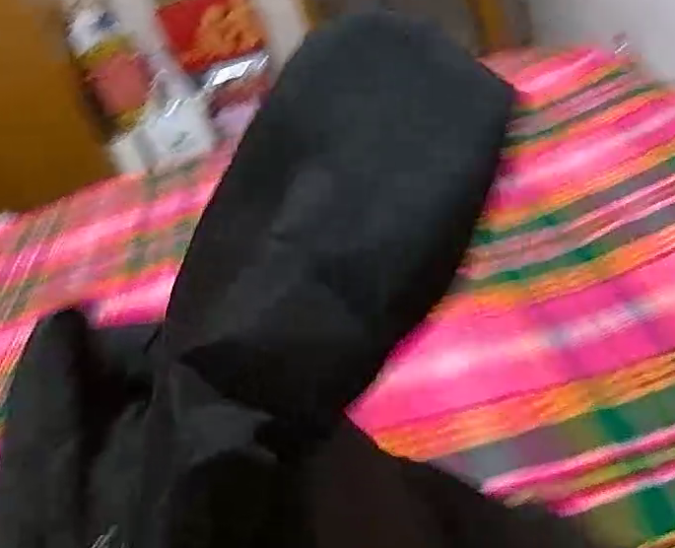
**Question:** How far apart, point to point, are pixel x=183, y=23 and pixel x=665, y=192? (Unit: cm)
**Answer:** 218.1cm

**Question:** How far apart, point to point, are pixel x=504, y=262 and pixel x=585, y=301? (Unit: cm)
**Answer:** 9.8cm

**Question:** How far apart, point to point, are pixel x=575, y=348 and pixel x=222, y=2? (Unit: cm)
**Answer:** 226.0cm

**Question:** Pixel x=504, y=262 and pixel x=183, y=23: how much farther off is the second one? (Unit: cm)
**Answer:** 173.9cm

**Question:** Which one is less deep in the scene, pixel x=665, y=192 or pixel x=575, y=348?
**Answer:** pixel x=575, y=348

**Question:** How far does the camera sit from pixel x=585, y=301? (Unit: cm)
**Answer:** 48.8cm

